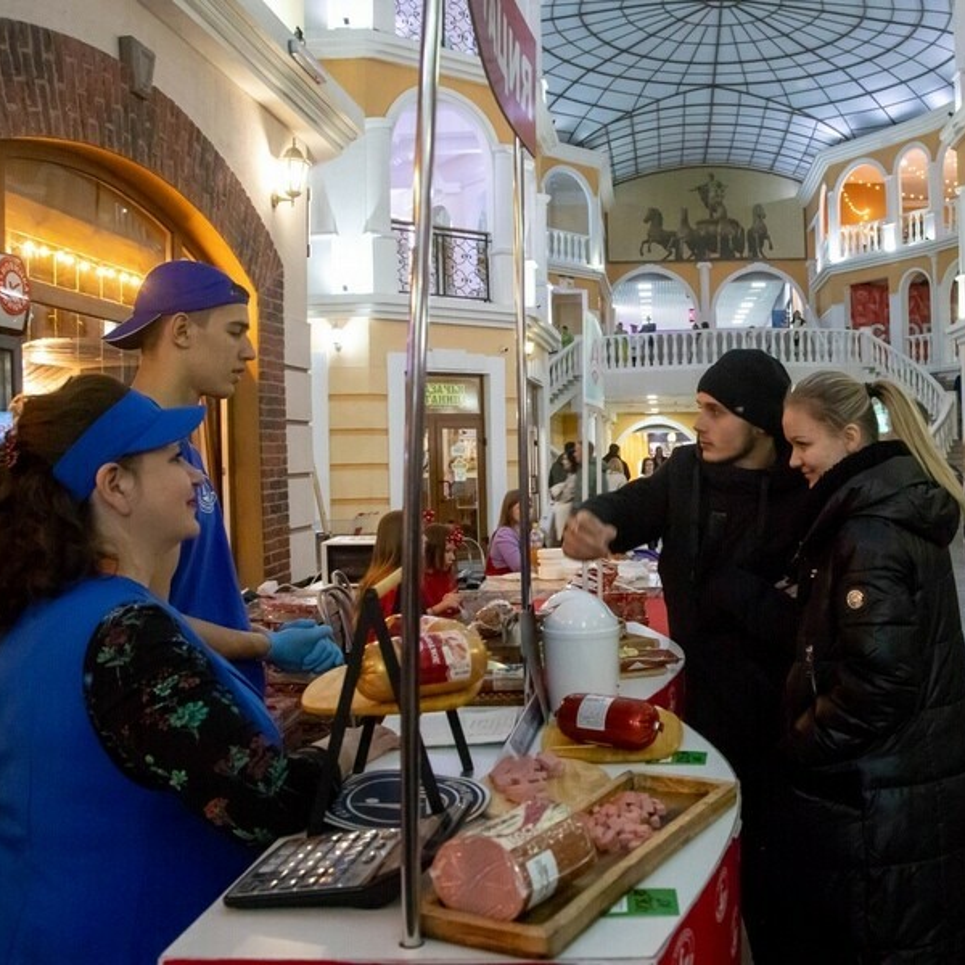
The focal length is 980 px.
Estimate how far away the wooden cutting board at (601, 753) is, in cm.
197.0
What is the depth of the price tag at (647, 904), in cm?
136.4
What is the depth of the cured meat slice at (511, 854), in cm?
128.1
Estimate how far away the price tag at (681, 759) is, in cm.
196.3
